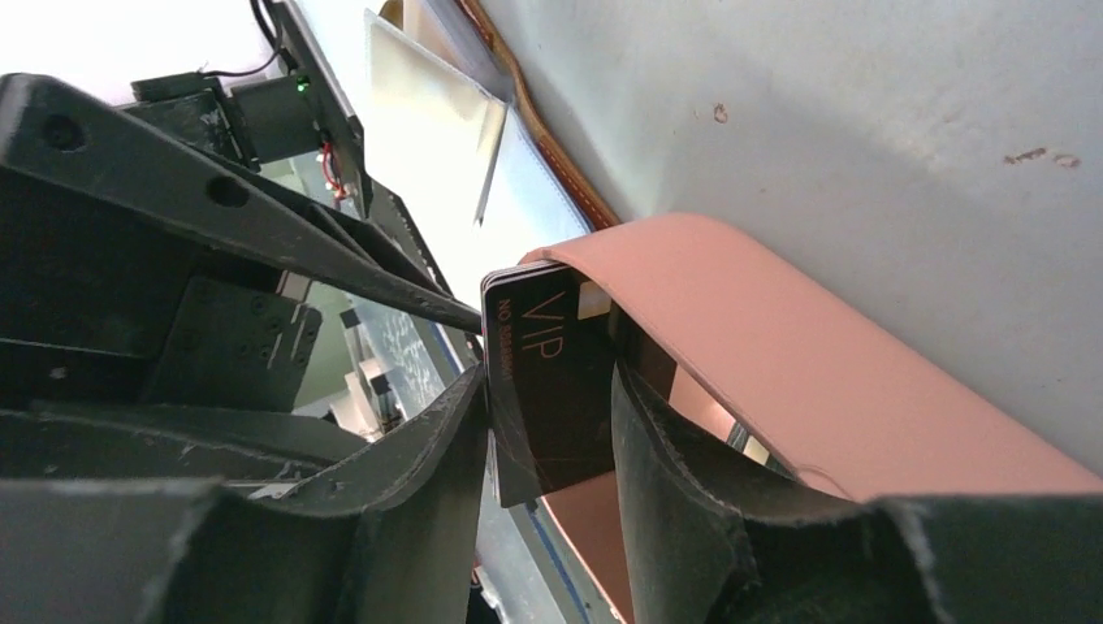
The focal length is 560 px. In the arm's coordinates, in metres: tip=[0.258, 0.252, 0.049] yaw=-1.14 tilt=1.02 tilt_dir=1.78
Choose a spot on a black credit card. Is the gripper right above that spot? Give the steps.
Black credit card: pixel (553, 338)
Going straight down, the gripper lands at: (665, 323)
Gap right in the picture ≈ 0.005 m, ignoring height (the point only appears left of the landing spot because of the viewpoint)
Gap up in the picture ≈ 0.019 m, ignoring height (the point only appears below the landing spot because of the viewpoint)
Picture right, in the arm's axes = (cos(yaw), sin(yaw)) = (cos(-1.14), sin(-1.14)) = (0.418, -0.909)
Picture up, in the arm's axes = (-sin(yaw), cos(yaw)) = (0.909, 0.418)
Move = gap right × picture right + gap up × picture up = 0.005 × (0.418, -0.909) + 0.019 × (0.909, 0.418) = (0.019, 0.003) m
New position = tip + move = (0.258, 0.252) + (0.019, 0.003) = (0.277, 0.255) m
Length of the move = √(0.019² + 0.003²) = 0.019 m
Lined up (within 0.02 m)? 0.019 < 0.02, so yes
